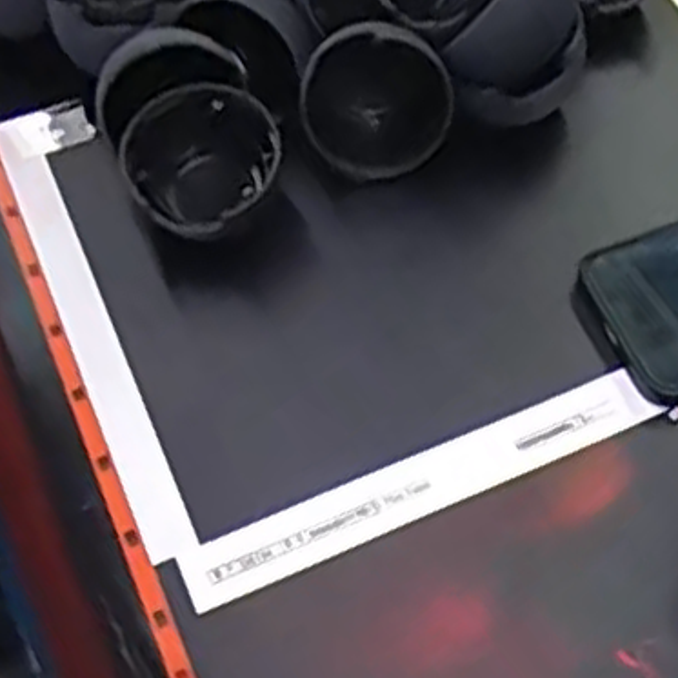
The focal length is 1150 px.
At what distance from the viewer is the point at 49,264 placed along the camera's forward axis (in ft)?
1.589

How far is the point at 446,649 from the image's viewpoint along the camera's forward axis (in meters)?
0.379

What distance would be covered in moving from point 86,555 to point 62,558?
0.42 inches

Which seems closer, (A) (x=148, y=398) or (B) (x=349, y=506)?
(B) (x=349, y=506)

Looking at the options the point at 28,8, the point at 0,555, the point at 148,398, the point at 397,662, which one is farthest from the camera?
the point at 28,8

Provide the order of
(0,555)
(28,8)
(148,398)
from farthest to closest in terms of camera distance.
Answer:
1. (28,8)
2. (148,398)
3. (0,555)

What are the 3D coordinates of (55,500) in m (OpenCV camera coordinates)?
(-0.102, 0.059, 0.425)

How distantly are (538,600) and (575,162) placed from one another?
0.207 m

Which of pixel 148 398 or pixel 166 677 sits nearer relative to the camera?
pixel 166 677

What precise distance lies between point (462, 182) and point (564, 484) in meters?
0.150

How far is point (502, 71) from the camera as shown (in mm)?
461

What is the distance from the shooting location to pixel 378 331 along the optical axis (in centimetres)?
50.5

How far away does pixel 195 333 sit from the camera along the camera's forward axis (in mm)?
483

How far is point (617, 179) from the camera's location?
0.508 meters

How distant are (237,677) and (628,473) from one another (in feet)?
0.508

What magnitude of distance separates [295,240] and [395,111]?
6.8 cm

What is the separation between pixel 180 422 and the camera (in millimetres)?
482

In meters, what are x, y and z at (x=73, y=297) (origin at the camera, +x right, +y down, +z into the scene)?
(-0.106, -0.016, 0.478)

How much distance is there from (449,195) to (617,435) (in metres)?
0.137

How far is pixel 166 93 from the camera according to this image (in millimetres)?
470

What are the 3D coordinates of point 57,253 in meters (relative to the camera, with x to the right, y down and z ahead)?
(-0.113, -0.034, 0.486)

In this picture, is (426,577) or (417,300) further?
(417,300)

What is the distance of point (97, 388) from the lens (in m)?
0.467
